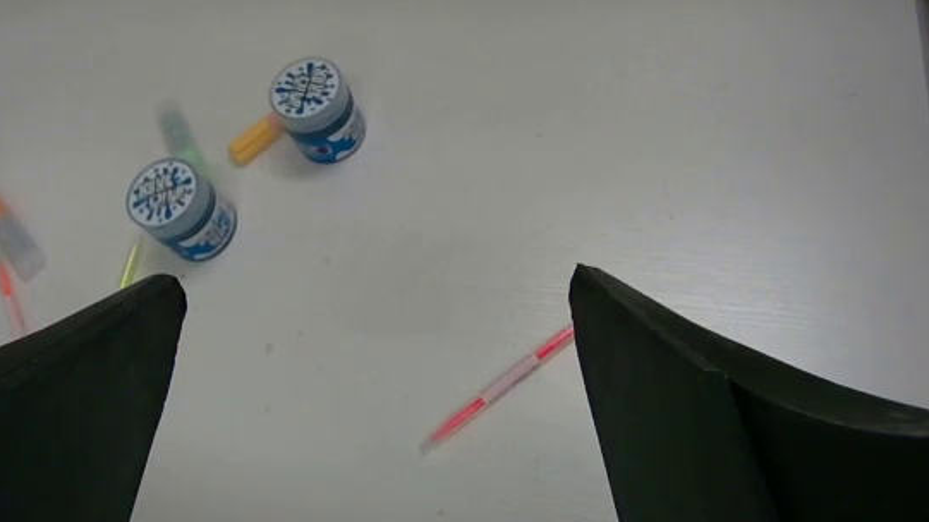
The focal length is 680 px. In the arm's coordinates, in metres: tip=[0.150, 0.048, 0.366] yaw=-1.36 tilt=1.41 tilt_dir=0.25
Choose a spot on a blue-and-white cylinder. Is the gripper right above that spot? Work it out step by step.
Blue-and-white cylinder: pixel (176, 205)
Spot straight below the gripper: (515, 489)
Offset right in the picture ~ -0.235 m
Offset up in the picture ~ 0.205 m
Picture right, in the arm's axes = (cos(yaw), sin(yaw)) = (cos(-1.36), sin(-1.36)) = (0.209, -0.978)
Picture up, in the arm's axes = (-sin(yaw), cos(yaw)) = (0.978, 0.209)
Move = offset right * picture right + offset up * picture up = -0.235 * (0.209, -0.978) + 0.205 * (0.978, 0.209) = (0.151, 0.273) m
New position = tip + move = (0.150, 0.048) + (0.151, 0.273) = (0.301, 0.321) m
Length of the move = sqrt(0.151**2 + 0.273**2) = 0.312 m
Lined up (within 0.02 m)? 0.312 >= 0.02, so no
